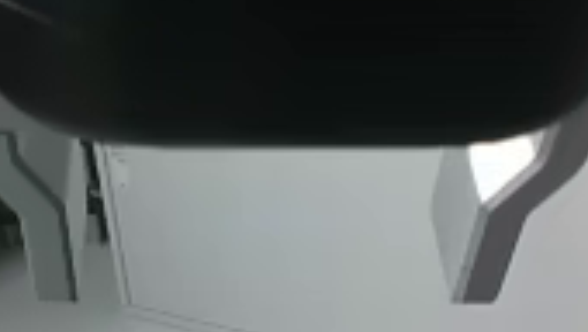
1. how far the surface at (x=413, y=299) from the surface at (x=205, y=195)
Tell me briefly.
1.2 feet or so.
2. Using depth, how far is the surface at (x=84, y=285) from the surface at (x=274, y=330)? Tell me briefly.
roughly 1.6 feet
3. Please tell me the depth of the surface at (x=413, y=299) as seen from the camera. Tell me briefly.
It's about 5.3 feet away.
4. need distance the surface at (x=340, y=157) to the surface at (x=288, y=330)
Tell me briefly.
I'd say 1.2 feet.
